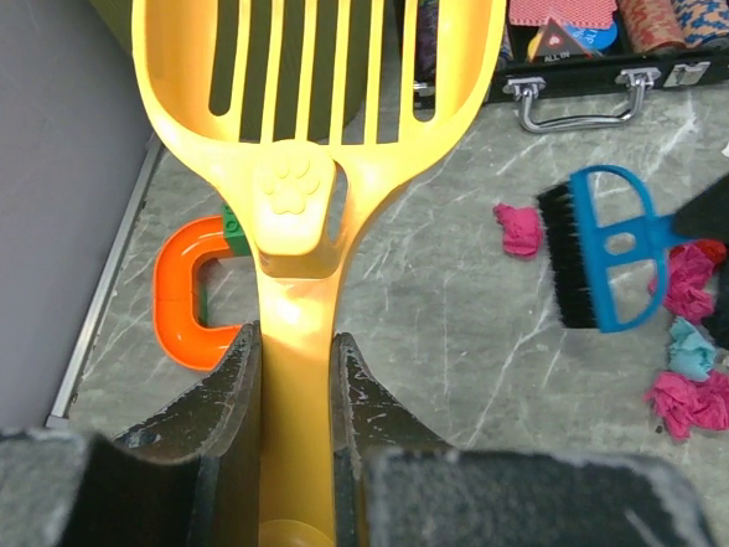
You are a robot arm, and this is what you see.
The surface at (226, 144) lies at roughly 137 millimetres from the camera.
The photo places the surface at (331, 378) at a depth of 104 millimetres.
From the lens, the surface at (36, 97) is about 381 millimetres away.
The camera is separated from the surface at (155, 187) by 490 millimetres.
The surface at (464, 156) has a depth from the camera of 487 millimetres.
